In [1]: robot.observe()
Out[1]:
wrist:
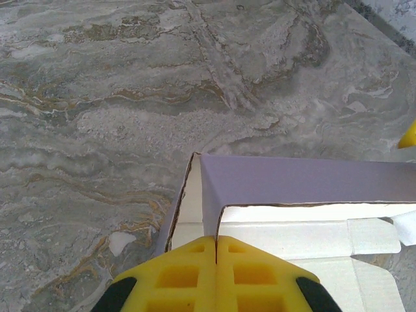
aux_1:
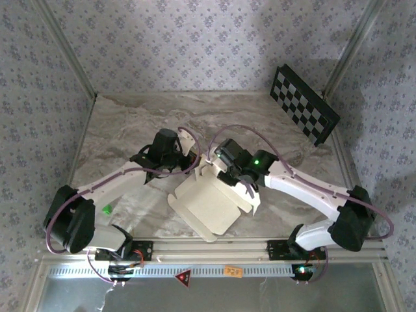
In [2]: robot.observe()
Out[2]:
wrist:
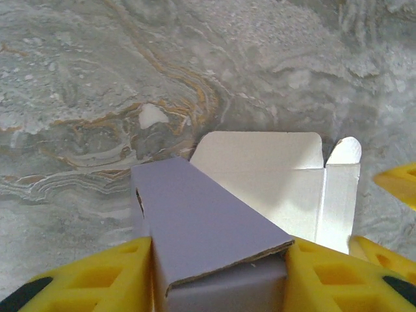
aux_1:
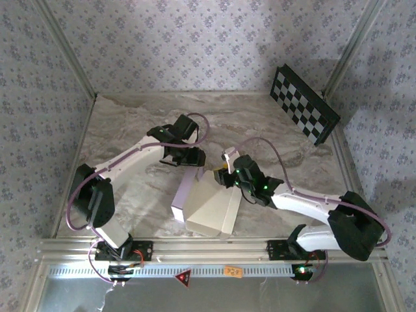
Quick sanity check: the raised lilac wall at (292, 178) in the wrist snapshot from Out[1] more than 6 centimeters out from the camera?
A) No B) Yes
B
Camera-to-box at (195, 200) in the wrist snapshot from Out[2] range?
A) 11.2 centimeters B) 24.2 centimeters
A
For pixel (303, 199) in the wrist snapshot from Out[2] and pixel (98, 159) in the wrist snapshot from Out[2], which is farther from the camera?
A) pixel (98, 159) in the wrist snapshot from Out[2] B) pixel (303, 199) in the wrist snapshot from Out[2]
B
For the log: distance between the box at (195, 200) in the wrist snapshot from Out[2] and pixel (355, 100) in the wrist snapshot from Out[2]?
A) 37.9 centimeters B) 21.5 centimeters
B
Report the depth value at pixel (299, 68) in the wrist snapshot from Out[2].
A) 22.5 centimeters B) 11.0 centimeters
A
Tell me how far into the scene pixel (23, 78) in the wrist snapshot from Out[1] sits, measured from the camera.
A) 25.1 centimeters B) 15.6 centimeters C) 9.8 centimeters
A
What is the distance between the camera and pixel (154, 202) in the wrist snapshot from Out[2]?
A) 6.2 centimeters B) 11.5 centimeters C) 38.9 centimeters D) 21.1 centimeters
B
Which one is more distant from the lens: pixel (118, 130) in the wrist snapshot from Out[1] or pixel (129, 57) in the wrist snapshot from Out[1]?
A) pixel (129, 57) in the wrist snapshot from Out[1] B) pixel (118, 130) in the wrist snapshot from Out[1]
A
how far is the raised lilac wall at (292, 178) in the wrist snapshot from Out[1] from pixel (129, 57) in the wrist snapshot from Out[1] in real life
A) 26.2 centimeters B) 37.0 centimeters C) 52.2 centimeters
A
